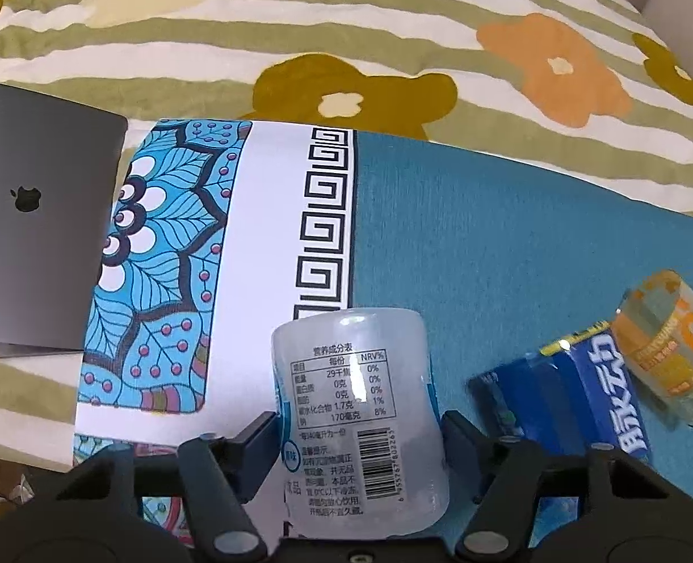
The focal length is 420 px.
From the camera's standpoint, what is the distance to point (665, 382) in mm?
167

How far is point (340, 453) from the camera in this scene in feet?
0.387

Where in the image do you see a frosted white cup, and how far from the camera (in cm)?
[359, 418], 12.0 cm

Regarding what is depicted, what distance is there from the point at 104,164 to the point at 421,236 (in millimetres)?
396

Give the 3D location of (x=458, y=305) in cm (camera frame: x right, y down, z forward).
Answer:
(5.6, 1.1, 20.6)

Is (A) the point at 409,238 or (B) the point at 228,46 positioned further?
(B) the point at 228,46

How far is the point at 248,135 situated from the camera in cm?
23.2

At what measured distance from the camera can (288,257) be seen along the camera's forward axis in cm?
20.4

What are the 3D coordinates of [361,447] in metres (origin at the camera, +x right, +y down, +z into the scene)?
(0.004, 0.049, 0.117)

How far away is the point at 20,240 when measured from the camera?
0.325 metres

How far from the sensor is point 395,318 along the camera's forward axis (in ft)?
0.428

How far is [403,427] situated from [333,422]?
0.83 inches

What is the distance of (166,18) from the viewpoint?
509 mm

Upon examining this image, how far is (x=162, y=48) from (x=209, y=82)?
0.113m

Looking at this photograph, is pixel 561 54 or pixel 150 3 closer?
pixel 150 3

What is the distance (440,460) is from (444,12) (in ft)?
2.222

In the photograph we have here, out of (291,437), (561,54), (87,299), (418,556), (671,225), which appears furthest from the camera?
(561,54)

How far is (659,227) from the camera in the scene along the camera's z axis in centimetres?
25.4
